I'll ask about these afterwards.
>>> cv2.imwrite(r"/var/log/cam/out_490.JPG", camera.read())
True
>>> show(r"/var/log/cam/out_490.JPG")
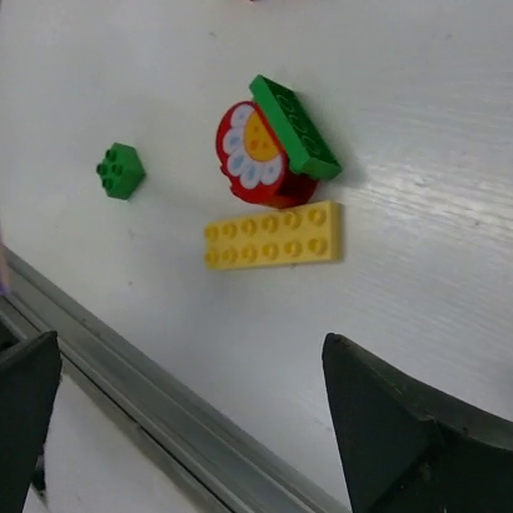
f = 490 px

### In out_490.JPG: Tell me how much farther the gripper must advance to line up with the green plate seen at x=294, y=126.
Counting only the direction the gripper points, the green plate seen at x=294, y=126 is ahead of the jaw tips by 0.148 meters.

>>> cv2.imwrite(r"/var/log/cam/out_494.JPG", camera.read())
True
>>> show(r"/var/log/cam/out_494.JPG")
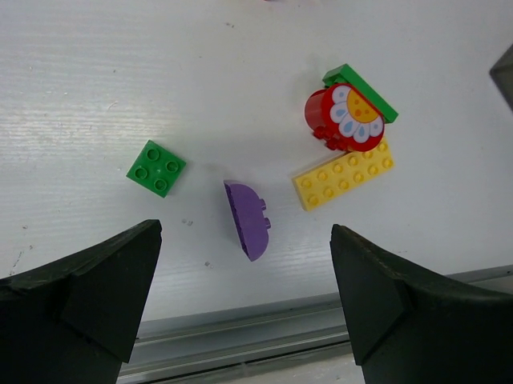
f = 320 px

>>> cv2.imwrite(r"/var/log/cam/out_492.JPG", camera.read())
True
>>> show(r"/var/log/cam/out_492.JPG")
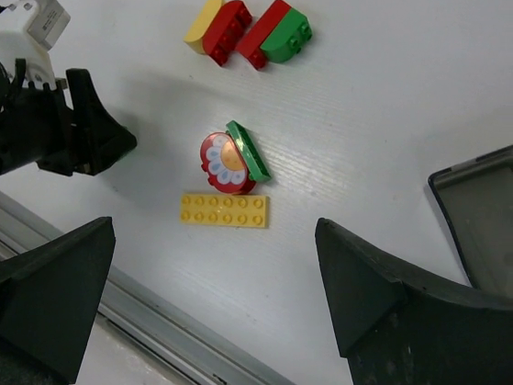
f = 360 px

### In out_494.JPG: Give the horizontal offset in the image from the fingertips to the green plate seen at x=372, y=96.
The left/right gap between the gripper fingers and the green plate seen at x=372, y=96 measures 0.098 meters right.

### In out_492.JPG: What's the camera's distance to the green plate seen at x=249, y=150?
In camera coordinates, the green plate seen at x=249, y=150 has a depth of 0.343 meters.

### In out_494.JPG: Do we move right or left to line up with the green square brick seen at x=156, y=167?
In the photo, the green square brick seen at x=156, y=167 is found to the left of the gripper.

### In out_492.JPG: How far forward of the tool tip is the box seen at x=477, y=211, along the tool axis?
For the fingertips to be even with the box seen at x=477, y=211, the arm must advance 0.090 meters.

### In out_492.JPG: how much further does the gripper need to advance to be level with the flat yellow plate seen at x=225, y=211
Along where the gripper points, the separation between its tips and the flat yellow plate seen at x=225, y=211 is 0.132 meters.

